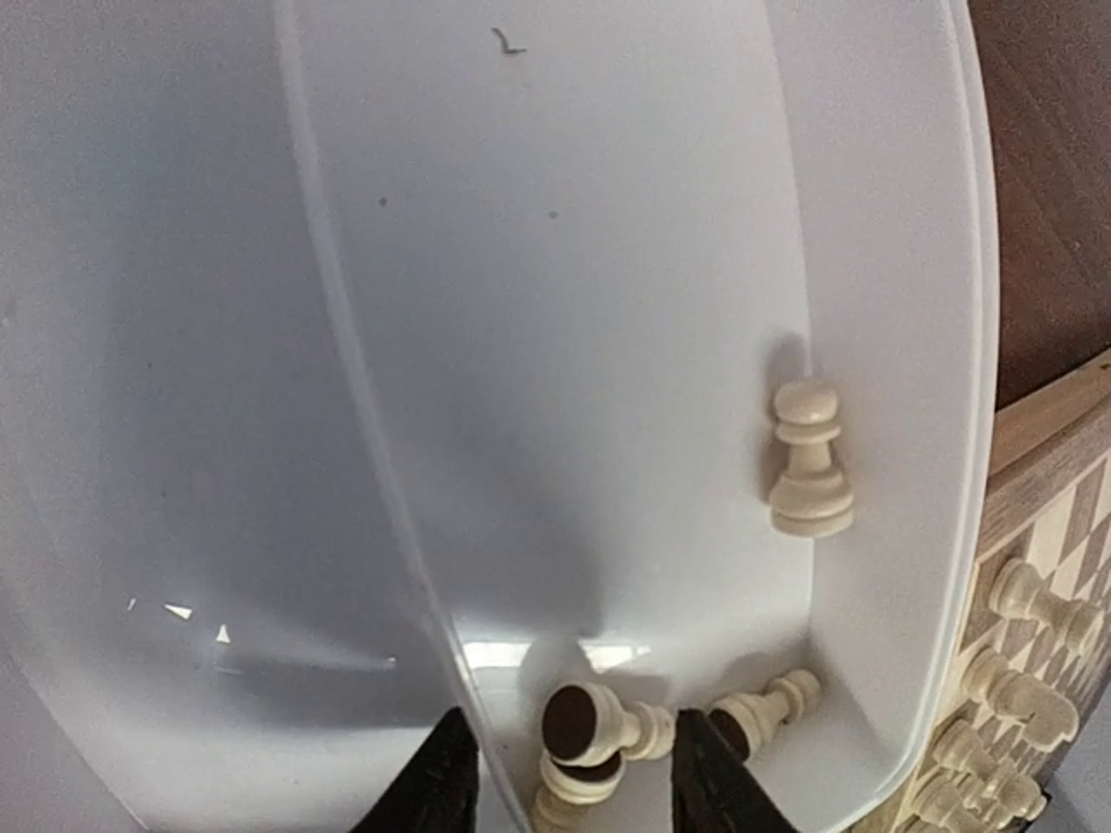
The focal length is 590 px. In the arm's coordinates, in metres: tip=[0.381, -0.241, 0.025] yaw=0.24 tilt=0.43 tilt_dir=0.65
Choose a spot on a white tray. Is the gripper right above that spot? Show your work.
White tray: pixel (587, 238)
Going straight down, the gripper lands at: (578, 736)
Offset right in the image ≈ 0.005 m
Offset up in the image ≈ 0.081 m
Image right, in the arm's axes = (cos(yaw), sin(yaw)) = (cos(0.24), sin(0.24)) = (0.971, 0.238)
Image up, in the arm's axes = (-sin(yaw), cos(yaw)) = (-0.238, 0.971)
Move = offset right * image right + offset up * image up = 0.005 * (0.971, 0.238) + 0.081 * (-0.238, 0.971) = (-0.014, 0.080) m
Target = tip + move = (0.381, -0.241) + (-0.014, 0.080) = (0.367, -0.161) m
Distance to move = sqrt((-0.014)^2 + 0.080^2) = 0.081 m
Lined up (within 0.02 m)? 0.081 >= 0.02, so no
